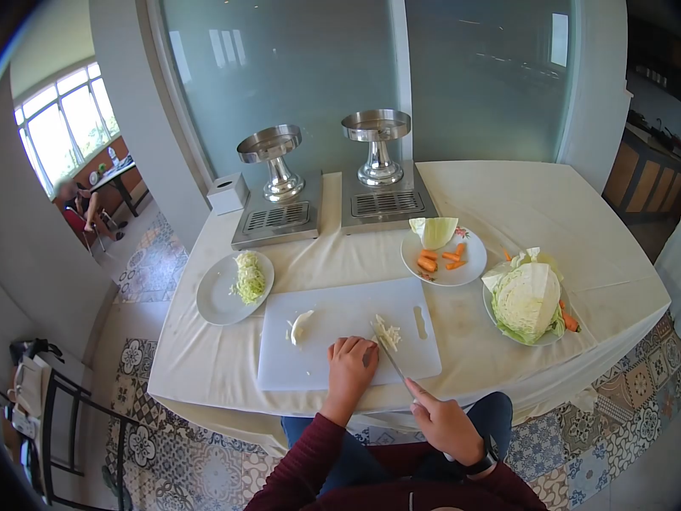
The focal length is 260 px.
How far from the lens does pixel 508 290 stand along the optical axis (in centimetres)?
42.1

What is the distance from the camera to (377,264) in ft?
2.020

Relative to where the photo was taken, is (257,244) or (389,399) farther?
(257,244)

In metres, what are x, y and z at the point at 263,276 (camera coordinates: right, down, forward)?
(-0.187, 0.050, 0.620)

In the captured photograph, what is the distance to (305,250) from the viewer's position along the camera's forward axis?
0.683m

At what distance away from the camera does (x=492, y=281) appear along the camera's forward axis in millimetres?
477

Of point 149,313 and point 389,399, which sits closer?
point 389,399

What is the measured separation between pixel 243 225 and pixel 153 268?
6.244 feet

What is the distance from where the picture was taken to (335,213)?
29.98 inches

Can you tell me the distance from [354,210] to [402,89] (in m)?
0.527

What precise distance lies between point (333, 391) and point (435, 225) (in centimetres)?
45.5

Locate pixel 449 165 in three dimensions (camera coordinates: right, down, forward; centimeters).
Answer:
(37.4, -31.5, 81.8)

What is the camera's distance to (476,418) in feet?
1.903

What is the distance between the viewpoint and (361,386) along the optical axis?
0.401 metres

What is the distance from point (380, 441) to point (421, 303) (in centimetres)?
78.4

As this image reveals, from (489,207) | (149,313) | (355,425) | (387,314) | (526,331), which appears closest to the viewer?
(526,331)

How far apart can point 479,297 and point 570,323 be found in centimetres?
22.2

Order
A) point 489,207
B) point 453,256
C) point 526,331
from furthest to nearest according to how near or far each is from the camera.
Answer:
point 489,207 → point 453,256 → point 526,331

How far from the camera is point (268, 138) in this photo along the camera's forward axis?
78.3cm

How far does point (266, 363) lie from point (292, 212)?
0.439 m

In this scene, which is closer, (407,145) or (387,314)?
(387,314)

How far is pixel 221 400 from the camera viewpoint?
44.4cm

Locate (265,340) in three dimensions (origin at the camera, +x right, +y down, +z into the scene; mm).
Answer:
(-160, 177, 514)
